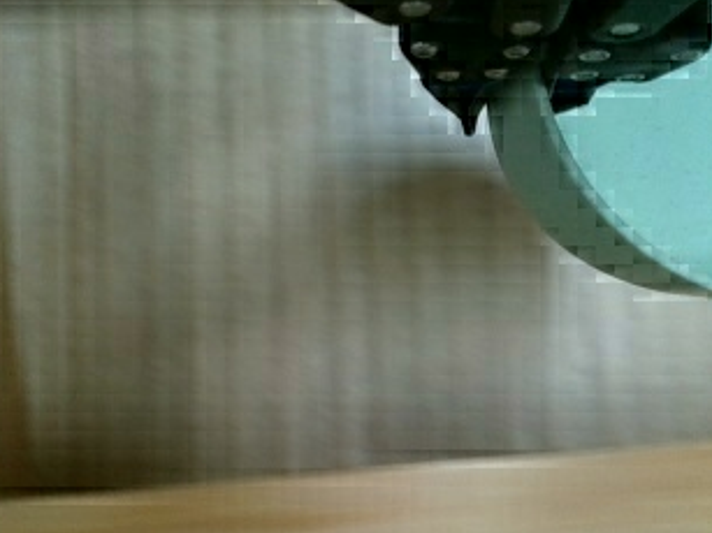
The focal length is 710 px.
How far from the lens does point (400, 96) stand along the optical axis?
32.7 cm

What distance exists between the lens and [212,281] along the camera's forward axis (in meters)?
0.316

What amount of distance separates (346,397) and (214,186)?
0.363 feet

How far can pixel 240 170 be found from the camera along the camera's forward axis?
0.319 m

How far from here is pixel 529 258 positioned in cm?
32.8

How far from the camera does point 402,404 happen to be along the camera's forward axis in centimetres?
31.8

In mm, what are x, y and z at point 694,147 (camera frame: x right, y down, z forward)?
(88, -31, 185)

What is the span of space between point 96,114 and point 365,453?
0.190 metres

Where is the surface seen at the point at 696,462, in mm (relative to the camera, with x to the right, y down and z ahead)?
(108, 62, 229)

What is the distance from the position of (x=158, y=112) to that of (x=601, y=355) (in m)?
0.226

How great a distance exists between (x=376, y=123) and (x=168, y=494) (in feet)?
0.611

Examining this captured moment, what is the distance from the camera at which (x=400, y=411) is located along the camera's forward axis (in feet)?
1.043

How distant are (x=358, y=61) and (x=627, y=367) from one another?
185 mm

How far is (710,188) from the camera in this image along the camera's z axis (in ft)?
0.603

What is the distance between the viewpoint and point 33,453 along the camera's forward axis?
30.4 centimetres

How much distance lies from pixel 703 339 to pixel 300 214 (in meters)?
0.193

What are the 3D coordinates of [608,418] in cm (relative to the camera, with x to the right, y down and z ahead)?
(11.3, 6.8, 32.2)

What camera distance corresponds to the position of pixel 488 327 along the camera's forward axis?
32.4 cm
